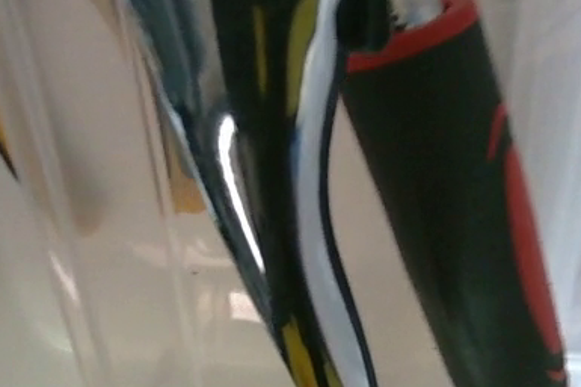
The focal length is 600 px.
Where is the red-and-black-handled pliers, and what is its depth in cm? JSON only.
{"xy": [471, 215], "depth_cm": 7.0}
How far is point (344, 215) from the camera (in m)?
0.167
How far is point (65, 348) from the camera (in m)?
0.206
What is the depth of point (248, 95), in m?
0.050
